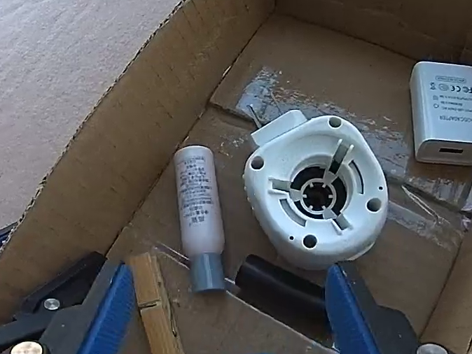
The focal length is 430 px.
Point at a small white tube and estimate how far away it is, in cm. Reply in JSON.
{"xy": [197, 185], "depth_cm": 20.2}
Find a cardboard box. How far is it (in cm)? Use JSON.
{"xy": [317, 26], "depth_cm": 25.2}
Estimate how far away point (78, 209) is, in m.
0.19
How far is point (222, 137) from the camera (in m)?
0.23
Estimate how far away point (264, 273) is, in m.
0.18
